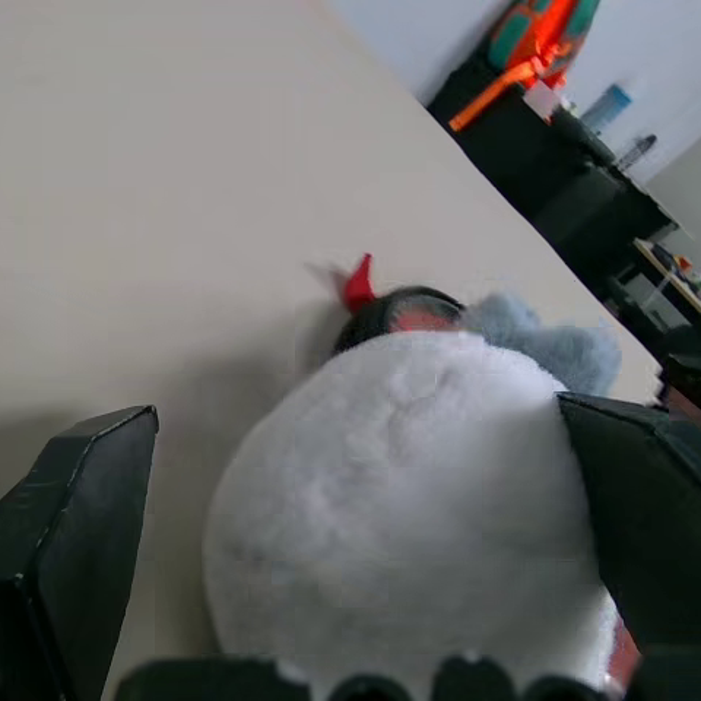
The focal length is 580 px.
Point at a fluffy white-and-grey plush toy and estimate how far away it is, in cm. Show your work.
Pixel: (397, 525)
Edge pixels: (206, 534), (585, 502)
Span in pixels = √((585 - 206)² + (534 - 502)²) = 380 px
Real span ≈ 6.0 cm
Depth = focal length · real span / span in pixels = 580 · 6.0 / 380 = 9.2 cm
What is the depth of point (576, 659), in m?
0.08
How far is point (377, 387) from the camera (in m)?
0.09
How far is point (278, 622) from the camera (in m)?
0.08
